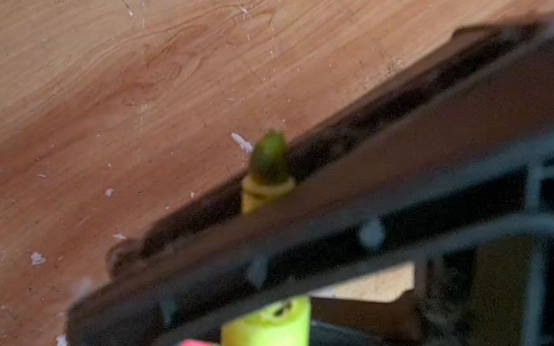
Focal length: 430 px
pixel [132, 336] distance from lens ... 59 millimetres
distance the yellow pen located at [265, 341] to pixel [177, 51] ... 257 millimetres
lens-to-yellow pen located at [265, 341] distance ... 65 millimetres
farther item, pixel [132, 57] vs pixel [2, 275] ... pixel [132, 57]
